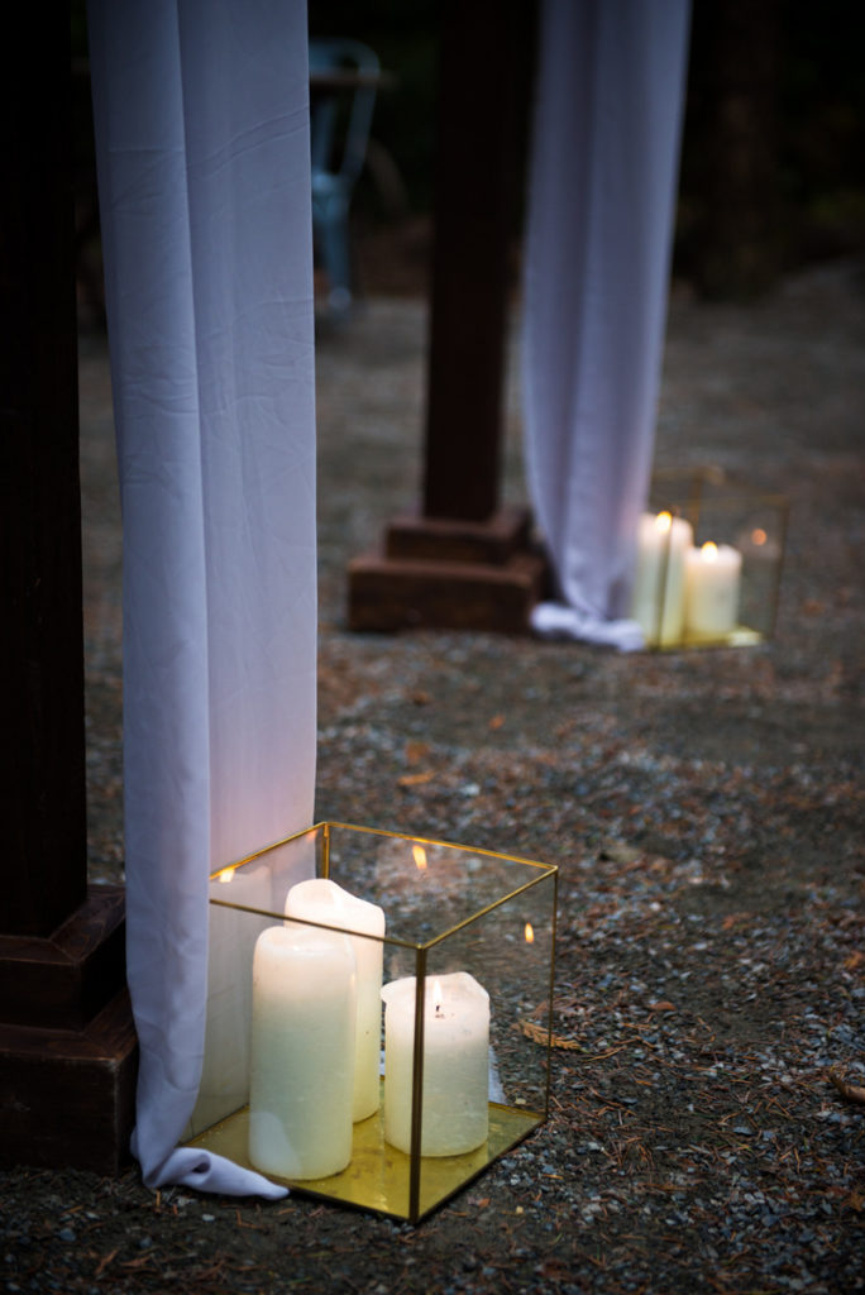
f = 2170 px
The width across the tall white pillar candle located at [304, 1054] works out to 0.07 m.
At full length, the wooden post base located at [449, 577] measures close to 0.27 m.
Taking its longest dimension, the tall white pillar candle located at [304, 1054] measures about 0.19 m.
